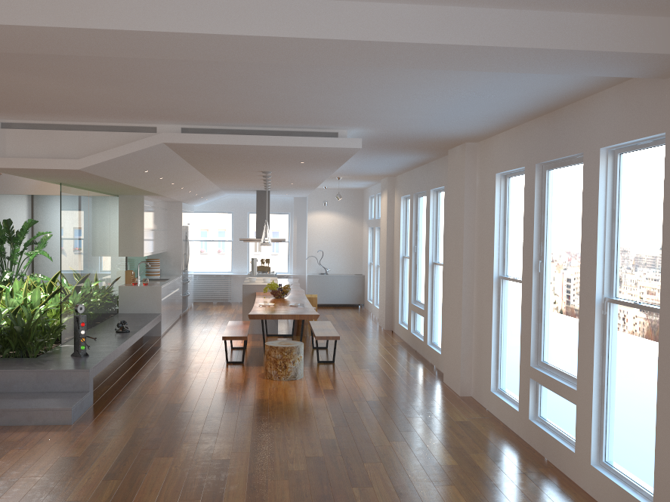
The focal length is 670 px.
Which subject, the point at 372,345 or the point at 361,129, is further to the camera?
the point at 372,345

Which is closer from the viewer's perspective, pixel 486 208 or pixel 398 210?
pixel 486 208

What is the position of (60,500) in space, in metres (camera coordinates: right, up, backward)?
(-1.76, -1.60, -4.31)

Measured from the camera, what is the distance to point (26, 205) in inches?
442

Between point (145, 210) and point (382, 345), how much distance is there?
438 centimetres

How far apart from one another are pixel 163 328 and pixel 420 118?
6948 mm

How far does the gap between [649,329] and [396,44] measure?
2294 mm

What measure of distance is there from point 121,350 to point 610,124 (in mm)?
5986

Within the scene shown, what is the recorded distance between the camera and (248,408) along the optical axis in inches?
259

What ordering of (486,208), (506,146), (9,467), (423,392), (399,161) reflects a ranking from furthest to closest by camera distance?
(399,161) > (423,392) > (486,208) > (506,146) > (9,467)

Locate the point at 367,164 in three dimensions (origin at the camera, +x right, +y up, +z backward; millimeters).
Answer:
(463, 1237, -9550)

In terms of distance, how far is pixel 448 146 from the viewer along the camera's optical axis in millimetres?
7384

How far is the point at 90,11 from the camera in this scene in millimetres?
2921

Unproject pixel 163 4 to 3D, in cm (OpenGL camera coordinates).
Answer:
(-75, 108, -295)

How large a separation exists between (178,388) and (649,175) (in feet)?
17.3

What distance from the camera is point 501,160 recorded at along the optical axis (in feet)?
20.7

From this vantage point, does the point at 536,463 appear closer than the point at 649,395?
No

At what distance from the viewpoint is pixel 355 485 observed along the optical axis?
4.63m

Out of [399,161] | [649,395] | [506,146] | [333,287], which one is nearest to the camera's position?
[649,395]

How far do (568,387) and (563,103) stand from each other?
81.2 inches

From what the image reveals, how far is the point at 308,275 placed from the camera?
15.2m

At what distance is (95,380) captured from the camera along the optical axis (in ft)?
25.1

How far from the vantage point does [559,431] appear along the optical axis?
513 cm
